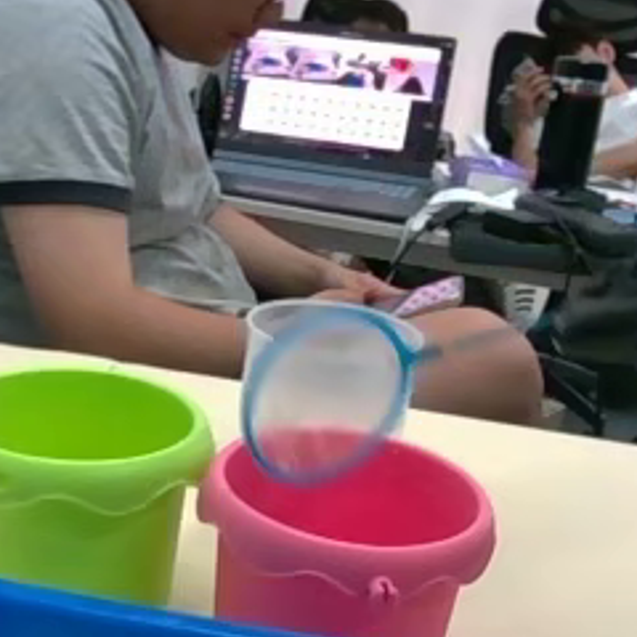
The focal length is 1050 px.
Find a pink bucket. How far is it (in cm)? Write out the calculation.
Pixel: (362, 558)
Endpoints: (199, 512), (487, 560)
Span in pixels = sqrt((487 - 199)^2 + (560 - 512)^2) = 292 px
True span: about 11.5 cm
Distance = focal length * true span / span in pixels = 1050 * 11.5 / 292 = 41.4 cm
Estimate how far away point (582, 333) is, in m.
0.47
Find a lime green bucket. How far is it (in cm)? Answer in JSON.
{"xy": [62, 473], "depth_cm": 41.2}
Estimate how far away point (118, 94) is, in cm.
95.1
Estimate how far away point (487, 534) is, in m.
0.40
